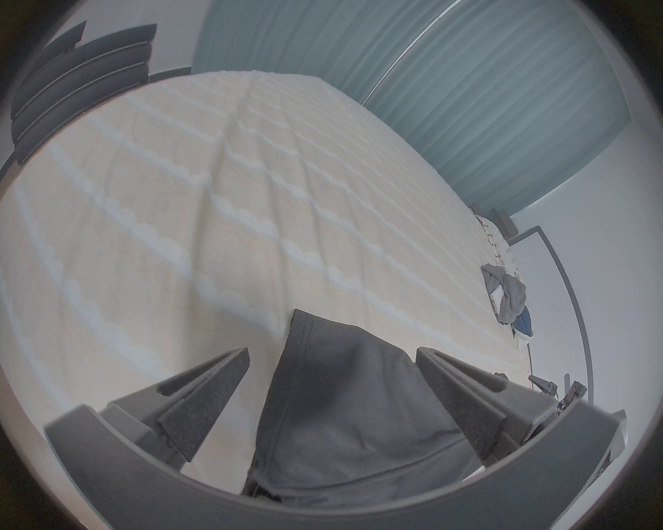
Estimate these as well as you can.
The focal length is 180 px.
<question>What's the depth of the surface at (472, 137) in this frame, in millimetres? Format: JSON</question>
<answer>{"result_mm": 939}</answer>
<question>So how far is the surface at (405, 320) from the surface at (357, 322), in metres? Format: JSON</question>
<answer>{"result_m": 0.081}</answer>
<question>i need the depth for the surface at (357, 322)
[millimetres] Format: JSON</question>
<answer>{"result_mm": 180}</answer>
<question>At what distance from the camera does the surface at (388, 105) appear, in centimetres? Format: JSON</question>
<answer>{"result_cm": 97.4}</answer>
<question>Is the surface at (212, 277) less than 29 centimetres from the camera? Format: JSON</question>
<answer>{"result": true}</answer>
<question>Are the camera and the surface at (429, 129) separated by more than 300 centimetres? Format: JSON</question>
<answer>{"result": false}</answer>
